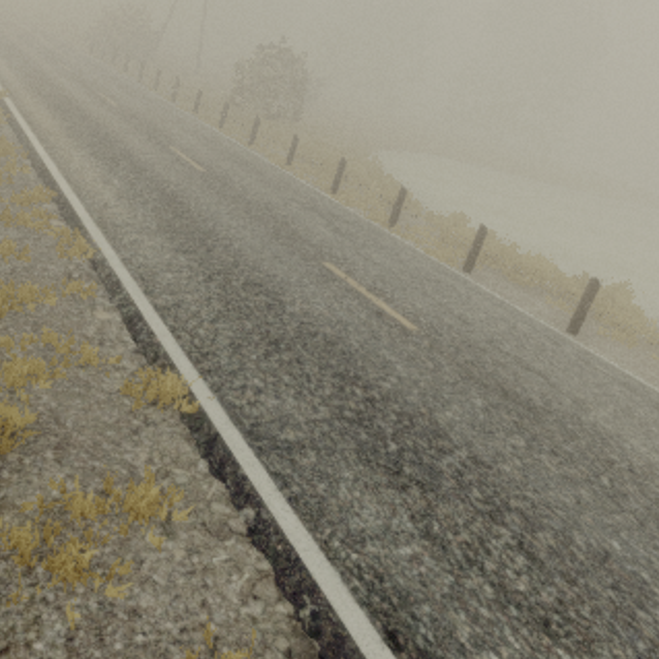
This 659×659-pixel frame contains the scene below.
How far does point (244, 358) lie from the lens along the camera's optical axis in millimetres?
6867

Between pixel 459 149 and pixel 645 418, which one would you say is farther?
pixel 459 149

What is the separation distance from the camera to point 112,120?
16.9 meters

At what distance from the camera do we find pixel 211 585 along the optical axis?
4.34 metres

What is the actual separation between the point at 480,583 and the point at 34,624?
294 centimetres

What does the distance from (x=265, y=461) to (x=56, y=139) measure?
1081 cm

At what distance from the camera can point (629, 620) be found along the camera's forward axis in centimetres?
519

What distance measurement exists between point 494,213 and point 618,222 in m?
13.6

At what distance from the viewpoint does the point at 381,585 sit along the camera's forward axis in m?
4.67

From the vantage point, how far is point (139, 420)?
5.61m

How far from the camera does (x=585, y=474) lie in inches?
274

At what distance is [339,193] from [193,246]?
889 cm

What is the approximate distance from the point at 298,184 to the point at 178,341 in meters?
10.7

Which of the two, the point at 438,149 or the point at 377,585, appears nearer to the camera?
the point at 377,585

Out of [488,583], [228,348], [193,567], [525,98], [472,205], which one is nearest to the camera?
[193,567]

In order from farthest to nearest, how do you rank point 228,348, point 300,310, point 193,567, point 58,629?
point 300,310 → point 228,348 → point 193,567 → point 58,629

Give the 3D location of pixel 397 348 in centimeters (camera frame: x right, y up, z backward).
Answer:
(76, -17, -833)

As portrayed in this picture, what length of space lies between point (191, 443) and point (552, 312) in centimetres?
956

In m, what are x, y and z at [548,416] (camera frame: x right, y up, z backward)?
(2.31, -0.88, -7.94)

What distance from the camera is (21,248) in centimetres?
796

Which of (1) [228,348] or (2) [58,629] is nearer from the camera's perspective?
(2) [58,629]

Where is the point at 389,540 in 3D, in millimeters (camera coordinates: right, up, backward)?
(375, -1463, -5091)

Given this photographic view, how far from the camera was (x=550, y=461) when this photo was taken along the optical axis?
6.94 meters
